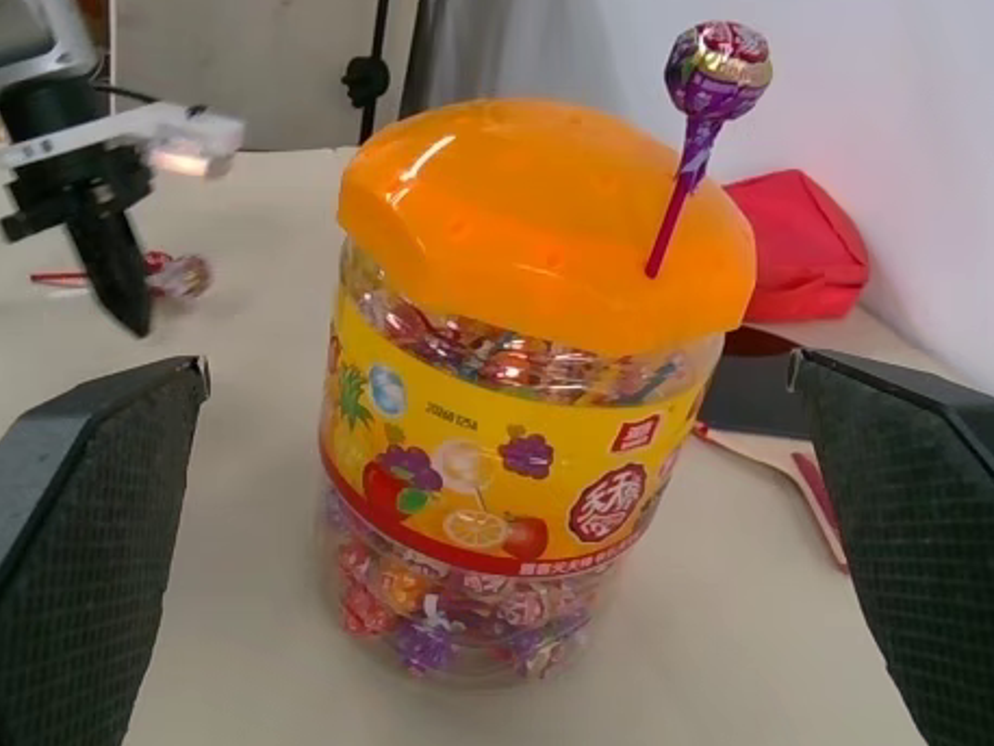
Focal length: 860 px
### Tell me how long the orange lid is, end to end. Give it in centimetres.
13.9 cm

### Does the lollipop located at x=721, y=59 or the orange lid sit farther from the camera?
the orange lid

